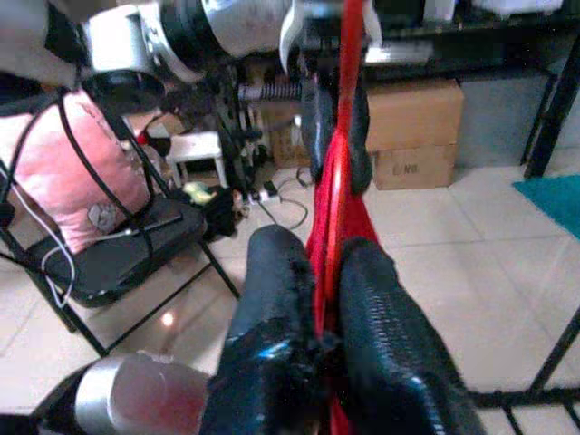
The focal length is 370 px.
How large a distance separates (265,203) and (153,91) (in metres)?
1.367

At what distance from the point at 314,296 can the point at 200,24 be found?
0.265 m

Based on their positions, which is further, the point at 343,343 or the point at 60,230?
the point at 60,230

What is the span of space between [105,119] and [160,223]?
1.184ft

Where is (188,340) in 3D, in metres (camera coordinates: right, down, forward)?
(-0.313, 0.393, 1.145)

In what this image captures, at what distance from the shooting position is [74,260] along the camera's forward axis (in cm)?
92.3

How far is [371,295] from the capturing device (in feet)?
0.217

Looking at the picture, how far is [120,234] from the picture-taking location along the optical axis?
96.8 centimetres

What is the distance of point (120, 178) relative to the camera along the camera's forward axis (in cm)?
95.7

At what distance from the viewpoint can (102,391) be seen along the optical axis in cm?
34.4

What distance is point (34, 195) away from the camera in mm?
867

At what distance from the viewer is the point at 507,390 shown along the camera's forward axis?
0.887m

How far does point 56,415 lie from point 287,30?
39.8 centimetres

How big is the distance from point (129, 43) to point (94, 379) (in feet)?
1.024

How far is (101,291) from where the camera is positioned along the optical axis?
0.843 m

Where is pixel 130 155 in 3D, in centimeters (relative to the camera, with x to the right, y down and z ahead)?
(-46.6, -17.6, 107.0)

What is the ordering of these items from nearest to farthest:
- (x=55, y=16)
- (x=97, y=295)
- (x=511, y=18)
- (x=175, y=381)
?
(x=55, y=16) < (x=175, y=381) < (x=97, y=295) < (x=511, y=18)

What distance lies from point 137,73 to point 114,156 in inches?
29.25

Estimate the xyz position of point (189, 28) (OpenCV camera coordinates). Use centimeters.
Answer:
(-7.4, -14.1, 27.3)

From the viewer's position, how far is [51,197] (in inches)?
34.42

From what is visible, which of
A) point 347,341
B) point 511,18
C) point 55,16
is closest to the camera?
point 347,341

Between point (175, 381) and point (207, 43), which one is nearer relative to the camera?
point (207, 43)
